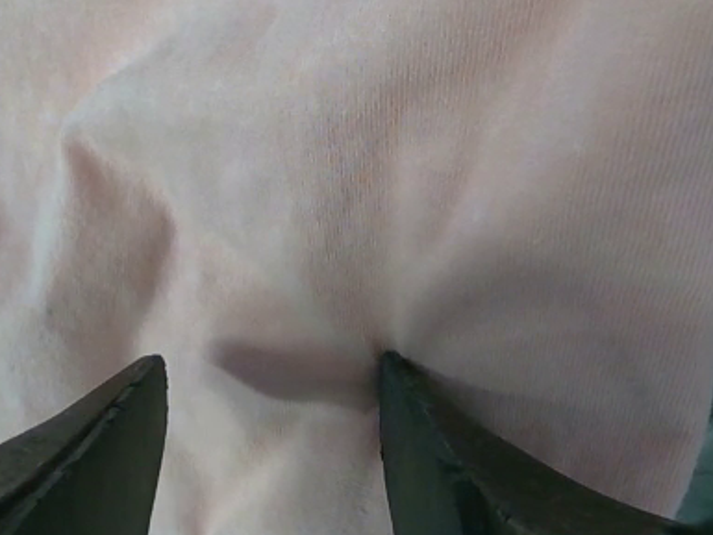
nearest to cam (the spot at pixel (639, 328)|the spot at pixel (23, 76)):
the spot at pixel (639, 328)
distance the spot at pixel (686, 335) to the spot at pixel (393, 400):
1.9 in
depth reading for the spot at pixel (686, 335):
4.6 in
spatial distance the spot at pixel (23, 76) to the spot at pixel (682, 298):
5.5 in
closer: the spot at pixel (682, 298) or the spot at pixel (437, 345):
the spot at pixel (682, 298)
